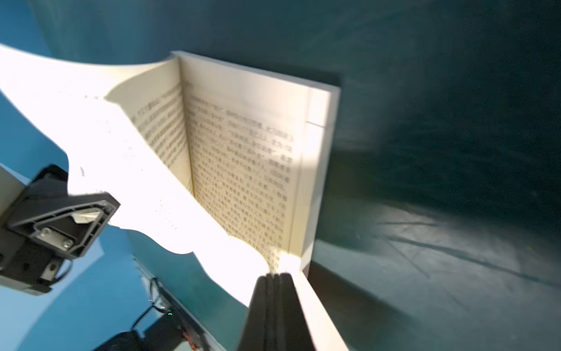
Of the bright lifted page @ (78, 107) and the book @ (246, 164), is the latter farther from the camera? yes
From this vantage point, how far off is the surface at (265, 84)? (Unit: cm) ~11.8 cm
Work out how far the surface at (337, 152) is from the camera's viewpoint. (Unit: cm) ~11.2 cm
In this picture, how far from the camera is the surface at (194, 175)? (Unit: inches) ~7.9 in
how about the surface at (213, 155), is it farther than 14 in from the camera no
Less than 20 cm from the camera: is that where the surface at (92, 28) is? no
